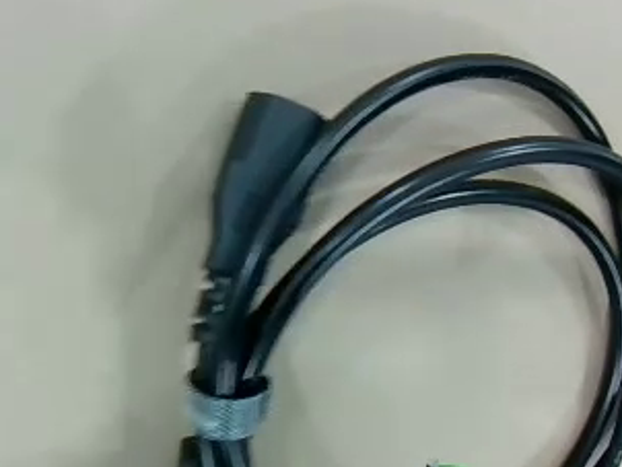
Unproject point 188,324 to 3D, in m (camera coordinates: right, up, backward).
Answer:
(-0.032, -0.024, -0.194)

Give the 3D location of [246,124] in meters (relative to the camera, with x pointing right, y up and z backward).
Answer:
(-0.015, 0.026, -0.175)

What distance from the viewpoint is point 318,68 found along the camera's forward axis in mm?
191

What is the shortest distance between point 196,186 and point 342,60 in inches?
1.99

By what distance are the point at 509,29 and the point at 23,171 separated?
13.8 cm

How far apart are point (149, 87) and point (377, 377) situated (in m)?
0.103

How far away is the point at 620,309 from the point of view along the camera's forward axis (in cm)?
22.0

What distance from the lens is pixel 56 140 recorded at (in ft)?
0.579

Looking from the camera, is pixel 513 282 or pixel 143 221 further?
pixel 513 282

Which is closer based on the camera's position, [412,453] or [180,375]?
[180,375]

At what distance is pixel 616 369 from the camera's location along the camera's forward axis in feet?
0.755

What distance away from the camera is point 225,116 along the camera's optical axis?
18.7cm

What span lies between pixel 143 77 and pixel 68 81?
18mm

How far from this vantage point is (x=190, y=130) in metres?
0.185

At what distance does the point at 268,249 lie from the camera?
171mm

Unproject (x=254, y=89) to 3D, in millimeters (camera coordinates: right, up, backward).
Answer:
(-14, 37, -187)

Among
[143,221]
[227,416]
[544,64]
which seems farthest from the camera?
[544,64]

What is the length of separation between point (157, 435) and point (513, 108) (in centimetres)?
13.7

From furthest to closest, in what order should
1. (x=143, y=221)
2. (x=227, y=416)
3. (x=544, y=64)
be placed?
(x=544, y=64)
(x=143, y=221)
(x=227, y=416)

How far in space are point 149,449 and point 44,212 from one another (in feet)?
0.237

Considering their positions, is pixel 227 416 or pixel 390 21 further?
pixel 390 21

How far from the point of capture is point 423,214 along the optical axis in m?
0.205

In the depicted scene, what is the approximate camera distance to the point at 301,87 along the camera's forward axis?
0.190 metres
